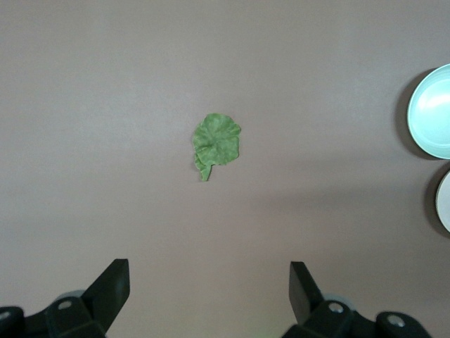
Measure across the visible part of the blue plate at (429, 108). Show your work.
True size ≈ 16.3 cm
Opposite edges: (428, 74), (428, 153)
Apparent size = 153 - 74 = 79 px
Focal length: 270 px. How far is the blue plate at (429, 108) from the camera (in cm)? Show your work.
Depth = focal length × true size / apparent size = 270 × 16.3 / 79 = 55.7 cm
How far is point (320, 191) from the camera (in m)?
0.616
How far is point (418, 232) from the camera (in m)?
0.624
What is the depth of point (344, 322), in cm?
9.6
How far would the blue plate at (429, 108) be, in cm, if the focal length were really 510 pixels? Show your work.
Depth = focal length × true size / apparent size = 510 × 16.3 / 79 = 105.2 cm
